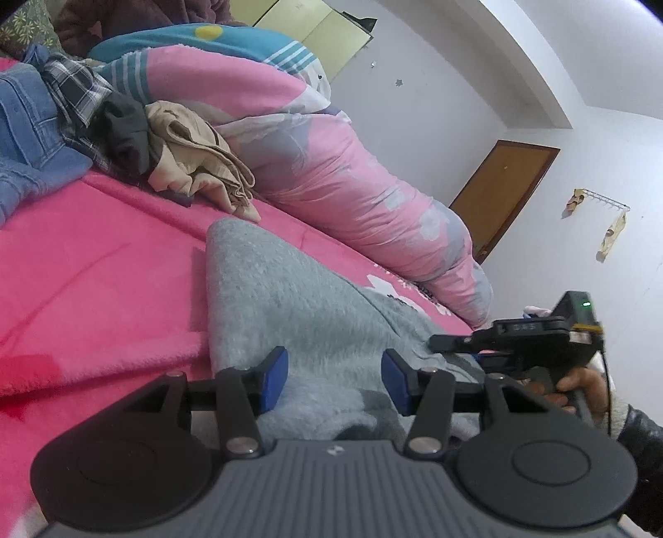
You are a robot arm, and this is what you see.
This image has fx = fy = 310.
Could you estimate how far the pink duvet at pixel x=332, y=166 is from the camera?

58.9 centimeters

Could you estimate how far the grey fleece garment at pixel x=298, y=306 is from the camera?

16.7 centimeters

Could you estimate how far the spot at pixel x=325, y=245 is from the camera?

59.0 centimeters

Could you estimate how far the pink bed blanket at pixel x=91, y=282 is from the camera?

13.1 centimeters

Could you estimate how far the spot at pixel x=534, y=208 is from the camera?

190.4 centimeters

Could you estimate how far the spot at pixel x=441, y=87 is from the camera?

224.8 centimeters

